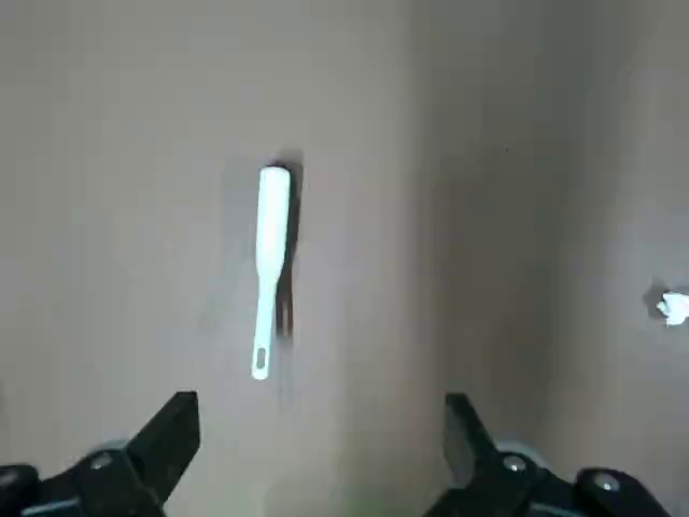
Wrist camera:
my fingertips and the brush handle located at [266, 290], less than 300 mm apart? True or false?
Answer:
False
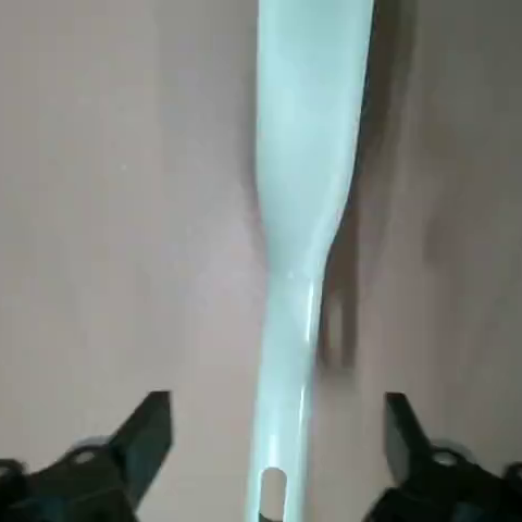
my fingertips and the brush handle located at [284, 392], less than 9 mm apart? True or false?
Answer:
False
